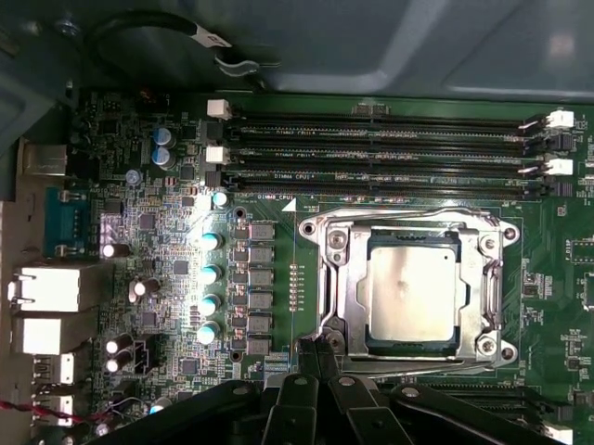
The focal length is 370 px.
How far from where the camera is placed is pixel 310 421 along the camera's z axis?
0.084 meters

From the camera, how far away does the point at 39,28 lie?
11.1cm

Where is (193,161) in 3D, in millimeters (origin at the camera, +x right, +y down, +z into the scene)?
(-47, -31, 171)

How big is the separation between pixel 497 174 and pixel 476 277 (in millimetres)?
49

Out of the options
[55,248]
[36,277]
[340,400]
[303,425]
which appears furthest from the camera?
[55,248]

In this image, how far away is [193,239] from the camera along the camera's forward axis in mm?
170

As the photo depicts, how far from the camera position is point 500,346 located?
0.165 meters

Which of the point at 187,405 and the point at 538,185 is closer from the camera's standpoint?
the point at 187,405

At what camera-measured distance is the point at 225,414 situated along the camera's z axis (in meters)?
0.097

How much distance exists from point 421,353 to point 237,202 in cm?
11.0

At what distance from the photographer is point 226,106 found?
0.155 m

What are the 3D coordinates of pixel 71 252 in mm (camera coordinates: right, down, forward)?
(-101, 10, 165)

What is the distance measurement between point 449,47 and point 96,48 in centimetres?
12.3

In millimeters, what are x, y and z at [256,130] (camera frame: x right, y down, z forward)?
(-18, -46, 169)

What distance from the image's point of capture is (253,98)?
170 mm

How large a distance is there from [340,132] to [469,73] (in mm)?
58

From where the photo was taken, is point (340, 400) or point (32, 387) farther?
point (32, 387)

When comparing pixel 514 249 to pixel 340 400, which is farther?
pixel 514 249

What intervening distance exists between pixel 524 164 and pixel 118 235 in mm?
190

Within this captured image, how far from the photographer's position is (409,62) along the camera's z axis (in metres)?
0.142

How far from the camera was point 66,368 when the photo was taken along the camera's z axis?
15.4 cm

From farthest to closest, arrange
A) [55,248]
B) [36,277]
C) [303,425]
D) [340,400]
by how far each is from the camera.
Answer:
[55,248]
[36,277]
[340,400]
[303,425]

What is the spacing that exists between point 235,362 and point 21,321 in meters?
0.087
